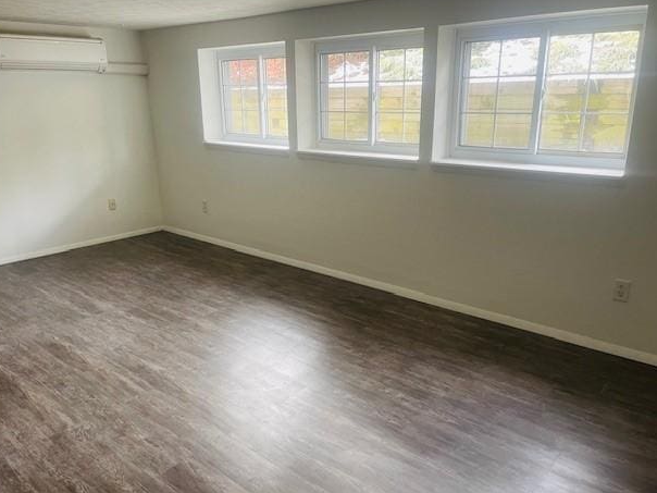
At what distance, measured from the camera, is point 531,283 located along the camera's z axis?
10.2 ft

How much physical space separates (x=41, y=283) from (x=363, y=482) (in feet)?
10.9

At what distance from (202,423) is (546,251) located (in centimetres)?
216

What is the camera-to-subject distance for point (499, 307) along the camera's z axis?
330cm

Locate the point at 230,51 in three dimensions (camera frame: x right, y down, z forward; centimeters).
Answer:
(-91, -180, 469)

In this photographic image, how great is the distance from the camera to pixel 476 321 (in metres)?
3.33

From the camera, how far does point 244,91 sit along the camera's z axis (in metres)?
4.74

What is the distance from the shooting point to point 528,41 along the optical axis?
9.91 ft

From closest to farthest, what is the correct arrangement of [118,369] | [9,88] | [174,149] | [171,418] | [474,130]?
[171,418] < [118,369] < [474,130] < [9,88] < [174,149]

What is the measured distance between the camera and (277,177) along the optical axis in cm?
439

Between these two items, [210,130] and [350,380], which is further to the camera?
[210,130]

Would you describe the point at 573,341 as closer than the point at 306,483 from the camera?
No

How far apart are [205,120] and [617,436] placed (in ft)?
13.6

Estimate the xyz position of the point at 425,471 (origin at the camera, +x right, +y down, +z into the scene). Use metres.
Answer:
(0.38, 0.89, 1.98)

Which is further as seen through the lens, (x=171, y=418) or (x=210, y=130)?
(x=210, y=130)

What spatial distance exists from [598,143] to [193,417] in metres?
2.65

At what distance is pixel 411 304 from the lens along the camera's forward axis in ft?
11.9

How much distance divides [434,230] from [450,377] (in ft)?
3.77

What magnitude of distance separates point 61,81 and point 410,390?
421cm

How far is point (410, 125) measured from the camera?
3681mm

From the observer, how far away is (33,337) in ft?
10.3

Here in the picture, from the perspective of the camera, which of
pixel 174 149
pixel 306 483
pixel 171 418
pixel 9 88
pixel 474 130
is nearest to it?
pixel 306 483

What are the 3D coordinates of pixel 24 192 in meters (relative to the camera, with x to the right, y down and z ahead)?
(-2.76, -0.49, 4.63)
